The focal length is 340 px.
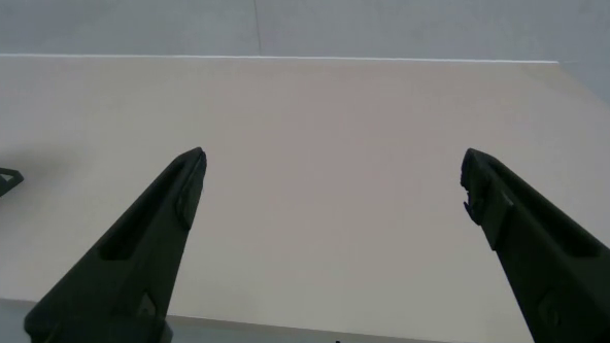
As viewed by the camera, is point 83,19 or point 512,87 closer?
point 512,87

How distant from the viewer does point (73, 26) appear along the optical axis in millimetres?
753

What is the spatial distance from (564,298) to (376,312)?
0.794 ft

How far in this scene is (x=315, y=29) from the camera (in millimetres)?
705

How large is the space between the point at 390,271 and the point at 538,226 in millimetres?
252

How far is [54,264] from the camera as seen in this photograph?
330mm

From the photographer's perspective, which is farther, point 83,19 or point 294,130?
point 83,19

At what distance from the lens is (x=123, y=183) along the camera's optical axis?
40.1cm

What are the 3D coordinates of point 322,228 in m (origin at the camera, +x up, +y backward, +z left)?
(-0.059, -0.353, -0.018)

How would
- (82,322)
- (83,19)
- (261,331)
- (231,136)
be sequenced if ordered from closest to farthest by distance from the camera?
(82,322), (261,331), (231,136), (83,19)

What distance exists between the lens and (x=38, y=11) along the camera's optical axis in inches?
29.15

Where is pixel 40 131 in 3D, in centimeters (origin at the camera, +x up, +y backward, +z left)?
(5.7, -47.9, 37.3)

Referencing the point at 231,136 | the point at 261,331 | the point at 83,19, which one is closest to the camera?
the point at 261,331

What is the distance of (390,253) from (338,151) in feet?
0.502

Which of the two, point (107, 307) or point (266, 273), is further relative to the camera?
point (266, 273)

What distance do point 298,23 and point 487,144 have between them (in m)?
0.461

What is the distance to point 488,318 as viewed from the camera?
28.6cm

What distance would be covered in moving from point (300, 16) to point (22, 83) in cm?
51.5

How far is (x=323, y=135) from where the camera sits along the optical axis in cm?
45.7

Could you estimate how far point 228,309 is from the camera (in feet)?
0.972

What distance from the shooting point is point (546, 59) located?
70.0cm

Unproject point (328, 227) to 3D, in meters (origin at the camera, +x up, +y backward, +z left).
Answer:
(-0.058, -0.353, -0.025)
